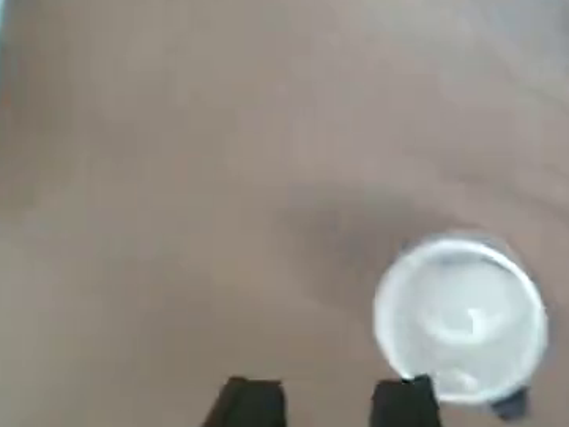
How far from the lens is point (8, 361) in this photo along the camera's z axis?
1.832 feet

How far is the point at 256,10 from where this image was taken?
0.445 meters

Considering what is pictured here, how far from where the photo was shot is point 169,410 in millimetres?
512

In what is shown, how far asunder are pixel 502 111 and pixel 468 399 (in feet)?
0.623

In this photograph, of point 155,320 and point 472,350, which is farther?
point 155,320

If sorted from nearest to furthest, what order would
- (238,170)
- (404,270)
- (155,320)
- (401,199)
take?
(404,270) < (401,199) < (238,170) < (155,320)

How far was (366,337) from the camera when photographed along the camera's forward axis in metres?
0.449

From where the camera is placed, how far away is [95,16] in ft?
1.602

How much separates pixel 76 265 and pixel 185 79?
7.04 inches

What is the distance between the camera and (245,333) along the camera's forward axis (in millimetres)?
480

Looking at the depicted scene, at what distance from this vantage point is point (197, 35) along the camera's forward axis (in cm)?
46.2

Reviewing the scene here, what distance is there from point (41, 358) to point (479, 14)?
1.467ft

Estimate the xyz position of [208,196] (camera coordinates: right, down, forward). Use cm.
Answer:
(-5.6, -1.3, 47.6)

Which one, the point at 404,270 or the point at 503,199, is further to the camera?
the point at 503,199

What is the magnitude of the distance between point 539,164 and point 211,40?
0.826 feet

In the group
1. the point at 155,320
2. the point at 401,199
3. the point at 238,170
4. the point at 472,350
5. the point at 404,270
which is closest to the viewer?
the point at 404,270

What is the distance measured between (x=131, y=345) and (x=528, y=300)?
12.74 inches

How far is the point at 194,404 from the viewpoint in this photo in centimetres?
50.3

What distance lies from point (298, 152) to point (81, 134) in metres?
0.180

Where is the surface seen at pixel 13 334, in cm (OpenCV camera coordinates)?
(-22.8, 10.4, 55.3)

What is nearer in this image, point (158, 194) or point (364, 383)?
point (364, 383)

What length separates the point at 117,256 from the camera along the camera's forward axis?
509mm

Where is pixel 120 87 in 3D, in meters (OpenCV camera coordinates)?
(-0.124, -0.097, 0.489)
